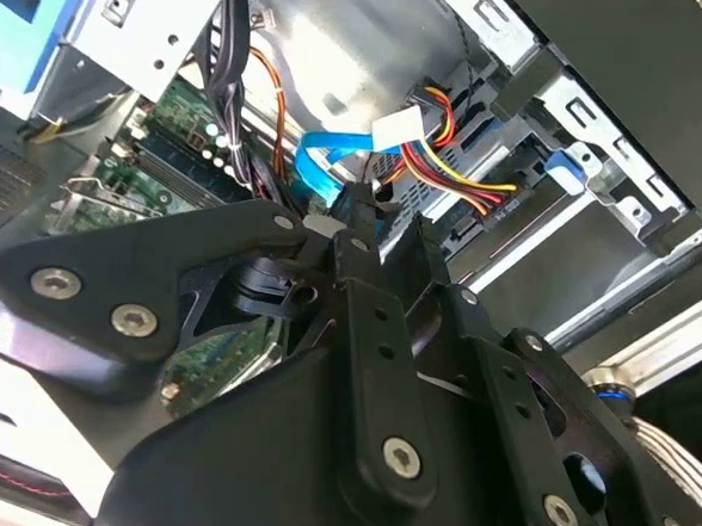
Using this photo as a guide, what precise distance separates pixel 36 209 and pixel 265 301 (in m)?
0.27

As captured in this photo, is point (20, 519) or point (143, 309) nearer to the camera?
point (143, 309)

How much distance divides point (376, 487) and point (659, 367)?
52.1 cm

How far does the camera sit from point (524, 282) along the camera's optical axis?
0.955 feet

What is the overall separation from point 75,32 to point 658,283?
0.799ft

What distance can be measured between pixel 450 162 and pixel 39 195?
25.2 centimetres

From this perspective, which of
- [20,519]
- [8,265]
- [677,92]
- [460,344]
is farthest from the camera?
[20,519]

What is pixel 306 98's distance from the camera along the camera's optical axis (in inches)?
12.82

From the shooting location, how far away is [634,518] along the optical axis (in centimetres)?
7.9

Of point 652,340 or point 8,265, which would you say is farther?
point 652,340

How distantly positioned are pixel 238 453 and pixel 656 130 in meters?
0.17

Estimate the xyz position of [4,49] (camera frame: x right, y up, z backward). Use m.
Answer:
(-0.112, 0.069, -0.151)

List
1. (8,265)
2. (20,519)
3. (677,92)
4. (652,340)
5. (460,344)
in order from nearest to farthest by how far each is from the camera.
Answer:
(8,265) < (460,344) < (677,92) < (20,519) < (652,340)

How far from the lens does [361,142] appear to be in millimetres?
218

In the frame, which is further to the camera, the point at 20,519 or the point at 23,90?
the point at 20,519

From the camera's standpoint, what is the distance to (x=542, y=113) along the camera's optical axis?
0.19m

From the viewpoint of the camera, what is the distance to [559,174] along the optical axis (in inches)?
7.17

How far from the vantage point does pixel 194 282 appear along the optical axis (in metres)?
0.09

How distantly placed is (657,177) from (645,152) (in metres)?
0.01

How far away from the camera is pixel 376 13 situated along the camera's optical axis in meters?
0.30

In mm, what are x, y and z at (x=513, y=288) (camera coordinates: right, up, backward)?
(102, -16, -296)

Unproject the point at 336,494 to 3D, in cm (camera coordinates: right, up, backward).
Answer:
(-0.2, -3.0, -6.2)

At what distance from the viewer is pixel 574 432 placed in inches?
3.91
